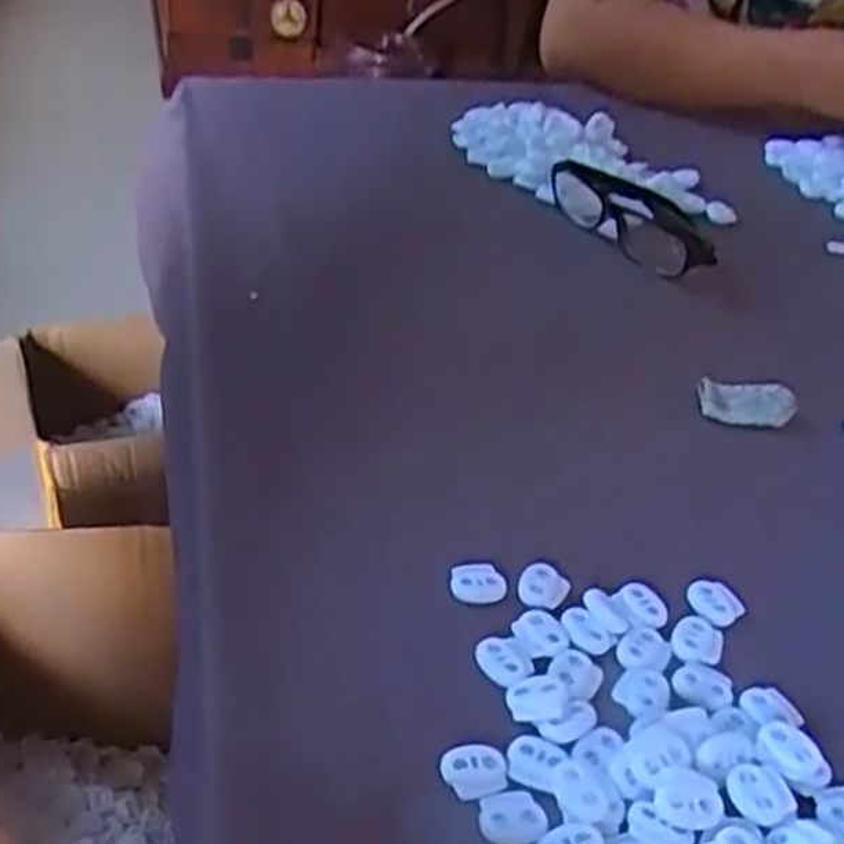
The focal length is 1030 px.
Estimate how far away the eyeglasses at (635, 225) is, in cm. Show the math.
Edges: (555, 162), (710, 266)
Actual size ≈ 12.3 cm
Size in pixels = √((710 − 555)² + (266 − 162)²) = 187 px
Distance = focal length × actual size ÷ size in pixels = 1030 × 12.3 ÷ 187 = 67.7 cm
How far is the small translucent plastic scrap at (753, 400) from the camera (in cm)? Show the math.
Edges: (697, 400), (797, 408)
Actual size ≈ 5.2 cm
Size in pixels = √((797 − 697)² + (408 − 400)²) = 100 px
Distance = focal length × actual size ÷ size in pixels = 1030 × 5.2 ÷ 100 = 53.6 cm
